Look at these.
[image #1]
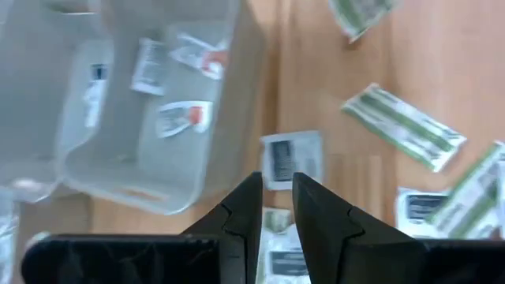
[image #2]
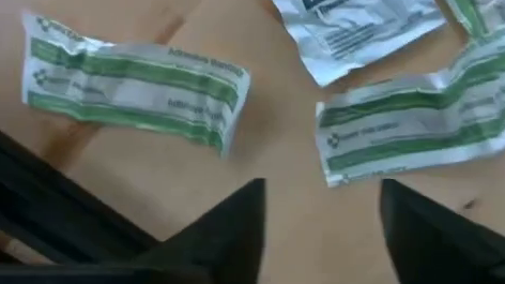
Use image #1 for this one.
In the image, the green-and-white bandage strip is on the right.
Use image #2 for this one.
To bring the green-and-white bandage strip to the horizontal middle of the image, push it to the right.
